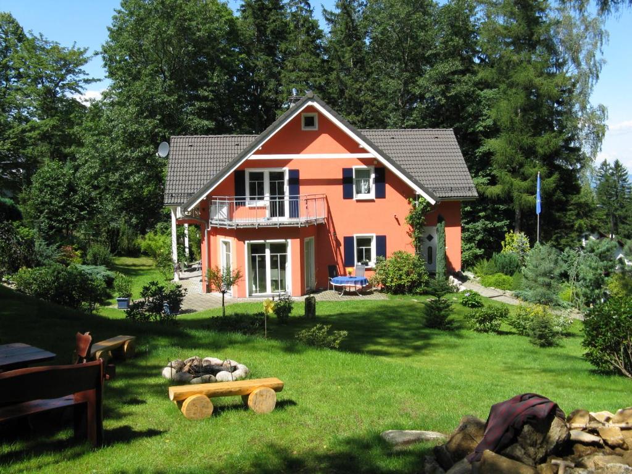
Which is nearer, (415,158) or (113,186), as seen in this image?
(415,158)

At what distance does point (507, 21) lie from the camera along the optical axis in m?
32.2

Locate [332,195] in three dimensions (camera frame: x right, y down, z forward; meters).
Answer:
(0.66, -1.65, 24.25)

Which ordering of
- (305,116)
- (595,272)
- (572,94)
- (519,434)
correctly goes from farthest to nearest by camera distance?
(572,94), (305,116), (595,272), (519,434)

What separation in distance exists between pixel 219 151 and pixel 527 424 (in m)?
22.9

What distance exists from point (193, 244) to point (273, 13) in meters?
18.7

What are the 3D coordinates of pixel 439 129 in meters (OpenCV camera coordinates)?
(5.72, -4.95, 27.94)

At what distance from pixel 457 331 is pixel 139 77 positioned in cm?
2685

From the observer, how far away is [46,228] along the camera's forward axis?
2634cm

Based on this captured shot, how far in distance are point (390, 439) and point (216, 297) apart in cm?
1693

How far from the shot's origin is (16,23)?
41.5 m

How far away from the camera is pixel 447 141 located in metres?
27.6

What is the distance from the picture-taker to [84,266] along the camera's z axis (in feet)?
76.0

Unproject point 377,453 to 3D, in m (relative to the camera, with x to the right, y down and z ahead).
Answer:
(0.58, 2.03, 5.68)

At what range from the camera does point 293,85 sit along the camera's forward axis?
3903cm

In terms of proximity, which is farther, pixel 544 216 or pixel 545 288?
pixel 544 216

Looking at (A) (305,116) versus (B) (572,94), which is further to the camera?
(B) (572,94)

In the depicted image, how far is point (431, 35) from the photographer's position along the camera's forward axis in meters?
35.6

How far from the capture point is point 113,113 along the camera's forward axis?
112ft

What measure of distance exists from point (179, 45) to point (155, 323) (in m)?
27.3

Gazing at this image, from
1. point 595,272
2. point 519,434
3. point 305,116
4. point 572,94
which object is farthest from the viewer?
point 572,94

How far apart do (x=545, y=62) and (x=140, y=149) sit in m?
22.3

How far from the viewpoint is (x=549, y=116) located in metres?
32.2
